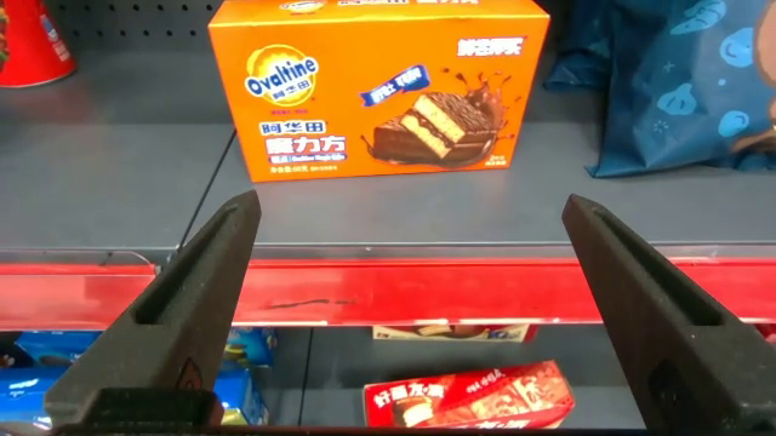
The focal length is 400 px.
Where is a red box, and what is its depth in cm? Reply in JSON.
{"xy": [515, 397], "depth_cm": 48.8}
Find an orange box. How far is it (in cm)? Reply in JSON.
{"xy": [378, 85], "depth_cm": 23.4}
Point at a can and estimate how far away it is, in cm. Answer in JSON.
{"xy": [36, 58], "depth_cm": 35.8}
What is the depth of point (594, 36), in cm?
37.8
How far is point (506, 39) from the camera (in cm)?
22.8
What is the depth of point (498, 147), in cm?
28.4
